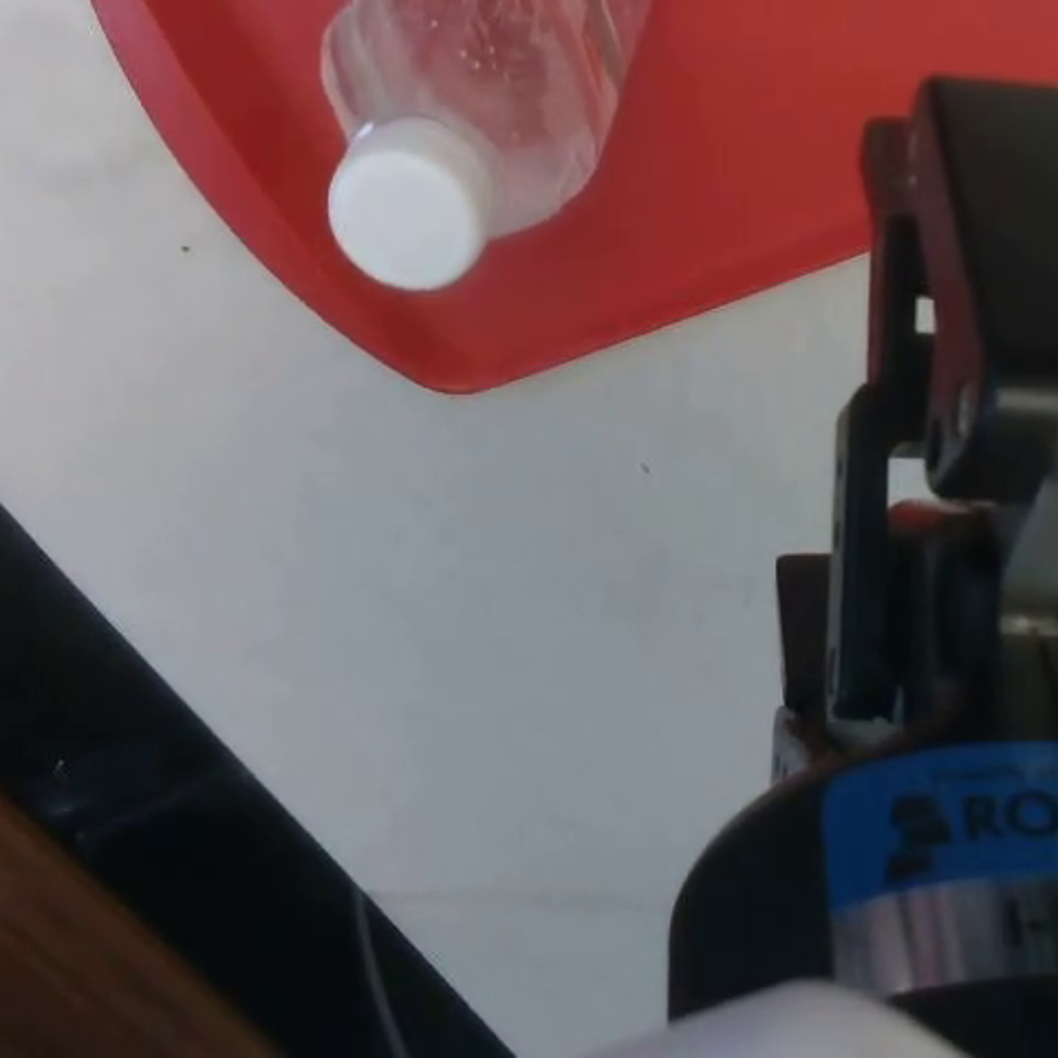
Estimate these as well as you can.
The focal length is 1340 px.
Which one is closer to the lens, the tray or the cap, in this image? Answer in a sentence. Measured from the camera, the closer of the tray and the cap is the cap.
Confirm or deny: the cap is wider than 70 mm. no
